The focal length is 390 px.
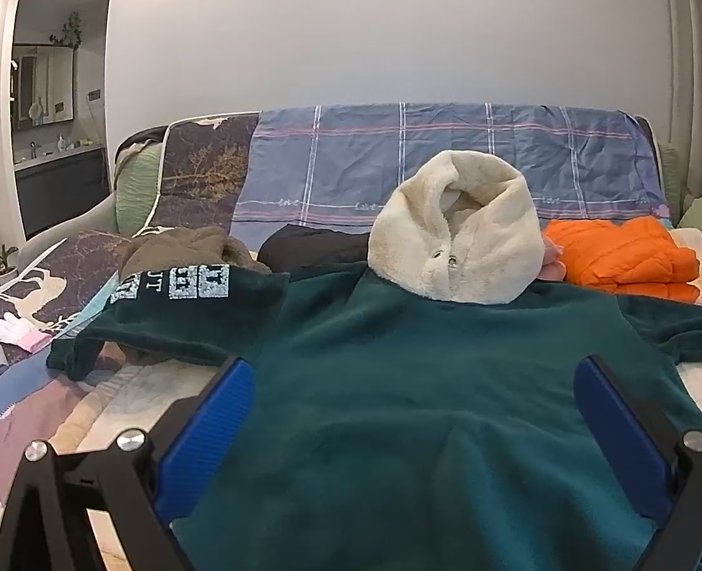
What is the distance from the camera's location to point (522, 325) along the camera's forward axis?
490mm

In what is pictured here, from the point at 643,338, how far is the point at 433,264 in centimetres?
30.4

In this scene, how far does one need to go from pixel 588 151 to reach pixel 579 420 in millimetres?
1190

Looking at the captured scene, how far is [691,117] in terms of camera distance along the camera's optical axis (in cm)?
111.0

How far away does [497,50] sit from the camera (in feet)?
4.153

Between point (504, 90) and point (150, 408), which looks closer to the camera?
point (150, 408)

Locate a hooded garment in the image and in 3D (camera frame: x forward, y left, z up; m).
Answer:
(412, 416), at (0.357, -0.055, -0.126)

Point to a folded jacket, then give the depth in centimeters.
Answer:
(625, 260), 50.4 centimeters

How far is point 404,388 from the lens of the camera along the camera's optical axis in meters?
0.411

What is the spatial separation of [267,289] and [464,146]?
3.143 ft

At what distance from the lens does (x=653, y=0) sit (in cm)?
100.6

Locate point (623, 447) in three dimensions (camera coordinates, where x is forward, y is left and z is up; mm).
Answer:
(74, -65, -43)

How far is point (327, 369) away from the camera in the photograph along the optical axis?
0.446 meters

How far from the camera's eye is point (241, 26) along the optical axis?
4.445 ft

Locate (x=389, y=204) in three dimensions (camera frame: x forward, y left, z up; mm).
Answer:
(601, -59, 126)

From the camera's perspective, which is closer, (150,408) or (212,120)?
(150,408)

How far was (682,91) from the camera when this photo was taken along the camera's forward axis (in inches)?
43.88

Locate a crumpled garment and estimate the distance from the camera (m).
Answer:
(183, 244), 0.646 m

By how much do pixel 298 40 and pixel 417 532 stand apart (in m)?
1.634

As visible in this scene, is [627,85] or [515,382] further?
[627,85]
